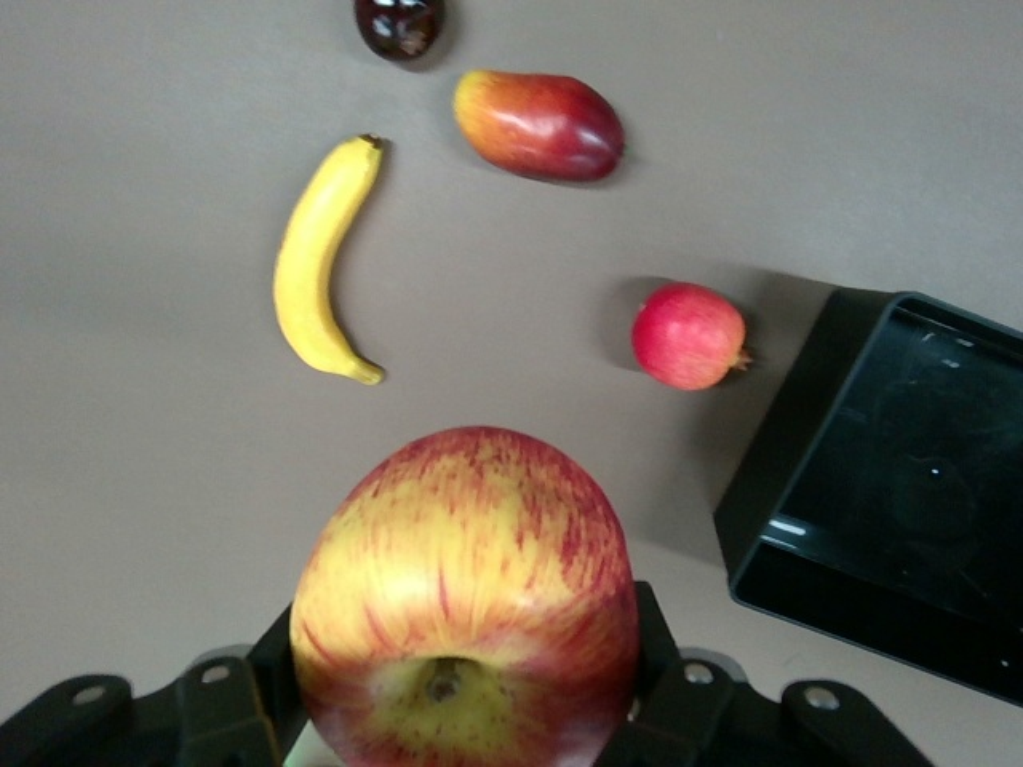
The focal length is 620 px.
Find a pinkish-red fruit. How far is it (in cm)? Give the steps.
Location: (688, 328)
Endpoints: (632, 336), (744, 336)
Size in the image = 744 − 632 = 112 px
Actual size ≈ 7.7 cm
Distance = focal length × actual size ÷ size in the image = 620 × 7.7 ÷ 112 = 42.6 cm
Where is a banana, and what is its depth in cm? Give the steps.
Location: (336, 192)
Endpoints: (328, 154), (328, 371)
Size in the image = 371 − 154 = 217 px
Actual size ≈ 16.5 cm
Distance = focal length × actual size ÷ size in the image = 620 × 16.5 ÷ 217 = 47.1 cm
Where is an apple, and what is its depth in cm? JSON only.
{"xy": [467, 622], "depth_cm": 10.5}
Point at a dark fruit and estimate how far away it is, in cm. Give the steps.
Location: (400, 31)
Endpoints: (358, 30), (440, 30)
Size in the image = 440 − 358 = 82 px
Actual size ≈ 5.4 cm
Distance = focal length × actual size ÷ size in the image = 620 × 5.4 ÷ 82 = 40.8 cm
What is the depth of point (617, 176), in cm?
46.2
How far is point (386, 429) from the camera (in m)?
0.54
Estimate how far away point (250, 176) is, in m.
0.48
